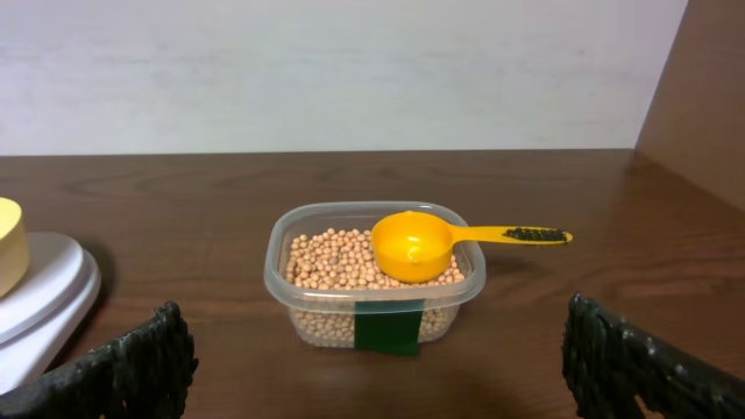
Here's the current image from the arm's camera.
From the end effector fingertips to the bright yellow scoop at pixel x=414, y=238 it is 22.0 centimetres.
Horizontally, the container at pixel x=324, y=310 is offset from the gripper to the left.
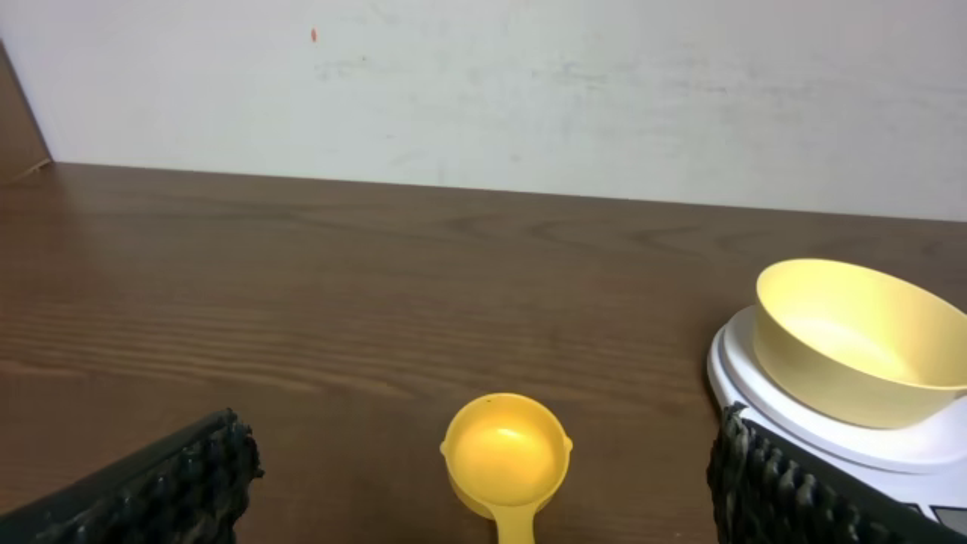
From the end effector fingertips to the yellow scoop at pixel x=505, y=448 it is 19.1 centimetres.
Horizontally, the white scale at pixel x=908, y=460 is offset from the gripper to the right.
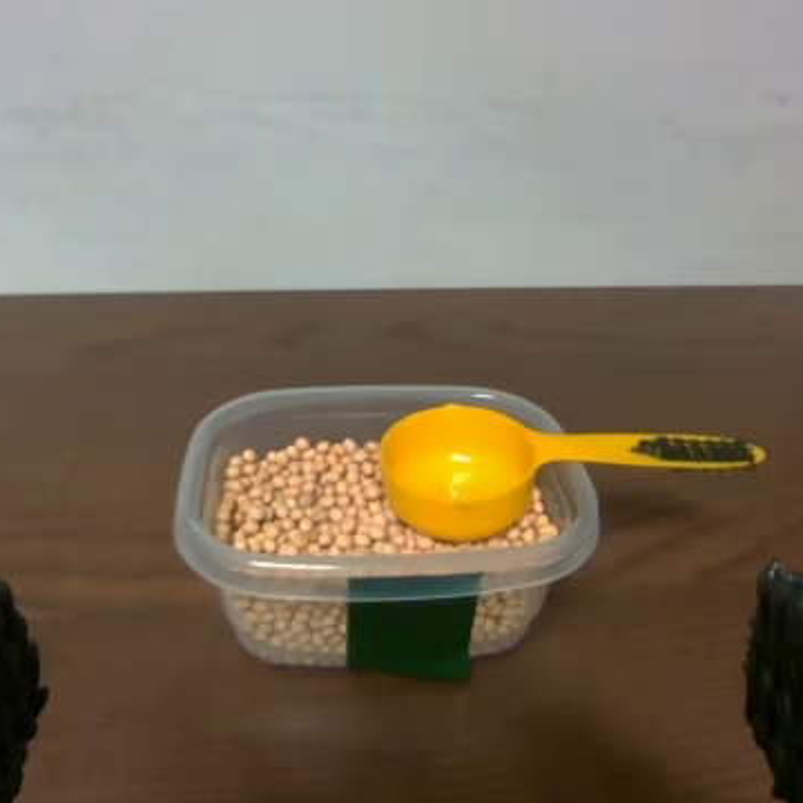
From the end effector fingertips to the bright yellow scoop at pixel x=462, y=456 it is 22.2 centimetres.
Horizontally, the container at pixel x=300, y=594 is offset from the gripper to the left.
